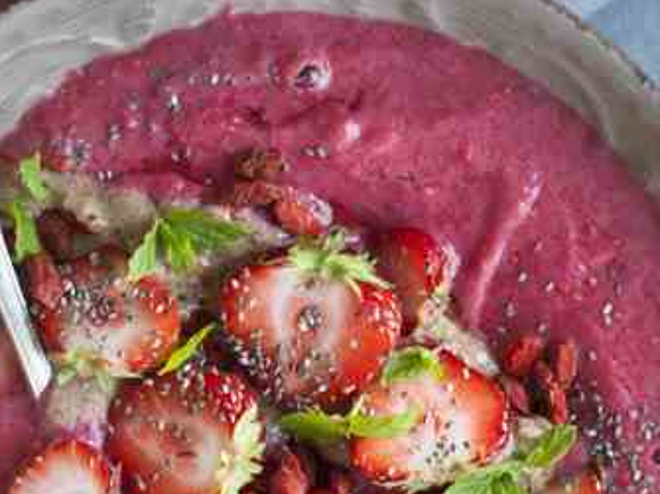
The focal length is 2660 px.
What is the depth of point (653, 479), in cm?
55.5
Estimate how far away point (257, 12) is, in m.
0.546
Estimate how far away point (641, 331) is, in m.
0.550
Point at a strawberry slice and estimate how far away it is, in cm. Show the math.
Location: (312, 319)
Edges: (221, 311), (400, 329)
Apparent size = √((400 − 221)² + (329 − 311)²) = 180 px
True size ≈ 3.7 cm
Depth = focal length × true size ÷ apparent size = 2660 × 3.7 ÷ 180 = 54.7 cm
